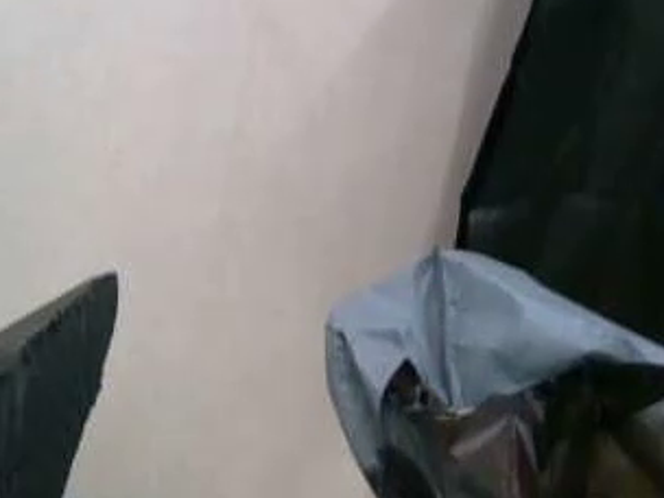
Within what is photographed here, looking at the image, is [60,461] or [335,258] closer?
[60,461]

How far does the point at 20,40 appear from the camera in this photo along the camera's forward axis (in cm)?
42.3

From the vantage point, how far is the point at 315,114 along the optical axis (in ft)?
1.48

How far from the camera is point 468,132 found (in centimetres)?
46.2

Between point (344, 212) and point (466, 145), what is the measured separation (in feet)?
0.28

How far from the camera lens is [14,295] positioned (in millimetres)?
476

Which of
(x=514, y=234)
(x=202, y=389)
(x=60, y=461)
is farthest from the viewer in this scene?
(x=202, y=389)

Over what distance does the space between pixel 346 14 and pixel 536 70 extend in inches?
4.64

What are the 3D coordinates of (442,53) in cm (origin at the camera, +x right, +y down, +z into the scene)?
(6.9, -9.0, 44.4)

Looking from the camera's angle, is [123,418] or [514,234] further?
[123,418]

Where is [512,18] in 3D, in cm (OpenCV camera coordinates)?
(11.2, -10.6, 44.0)

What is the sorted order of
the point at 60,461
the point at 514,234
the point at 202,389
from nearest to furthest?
the point at 60,461, the point at 514,234, the point at 202,389

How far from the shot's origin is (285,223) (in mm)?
473

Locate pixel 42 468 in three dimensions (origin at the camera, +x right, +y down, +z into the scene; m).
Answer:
(-0.039, 0.023, 0.096)

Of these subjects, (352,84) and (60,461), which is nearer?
(60,461)

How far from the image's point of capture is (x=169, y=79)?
0.44 m

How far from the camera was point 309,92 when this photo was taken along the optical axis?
445 millimetres

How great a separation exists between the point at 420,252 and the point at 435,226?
1.7 cm

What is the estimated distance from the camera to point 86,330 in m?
0.11

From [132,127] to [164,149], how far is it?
0.072 feet

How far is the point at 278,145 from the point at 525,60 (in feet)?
0.52

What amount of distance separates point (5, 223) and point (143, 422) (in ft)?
0.46

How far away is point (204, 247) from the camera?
47.4 centimetres
